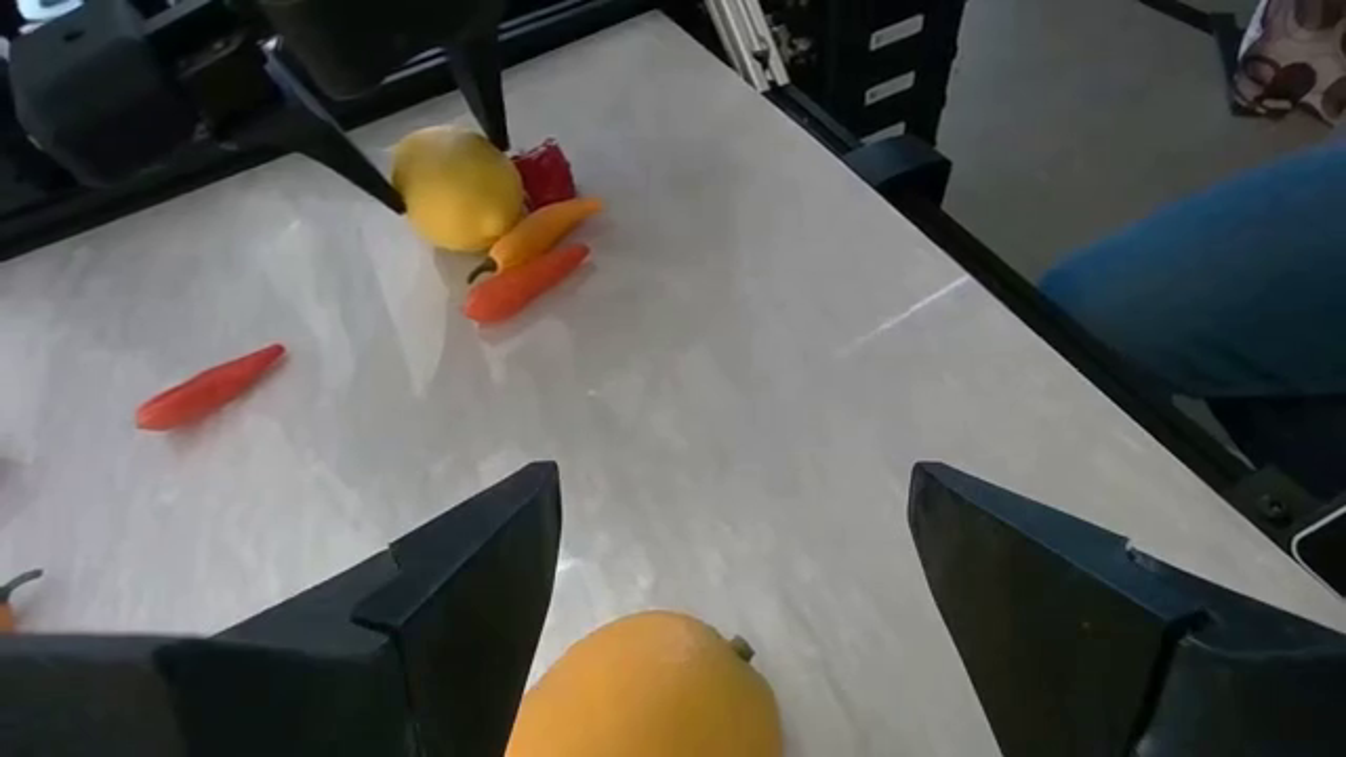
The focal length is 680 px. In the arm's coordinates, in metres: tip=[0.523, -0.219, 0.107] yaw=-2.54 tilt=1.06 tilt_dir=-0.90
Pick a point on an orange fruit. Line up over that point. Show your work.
Orange fruit: pixel (642, 684)
Going straight down, the gripper lands at: (761, 651)
Error right in the picture ≈ -0.025 m
Error up in the picture ≈ -0.010 m
Picture right, in the arm's axes = (cos(yaw), sin(yaw)) = (cos(-2.54), sin(-2.54)) = (-0.824, -0.566)
Picture up, in the arm's axes = (-sin(yaw), cos(yaw)) = (0.566, -0.824)
Move = error right × picture right + error up × picture up = -0.025 × (-0.824, -0.566) + (-0.010) × (0.566, -0.824) = (0.015, 0.022) m
Target = tip + move = (0.523, -0.219) + (0.015, 0.022) = (0.538, -0.197) m
Distance to move = √(0.015² + 0.022²) = 0.027 m
Lined up before the move (within 0.02 m)? 0.027 ≥ 0.02, so no
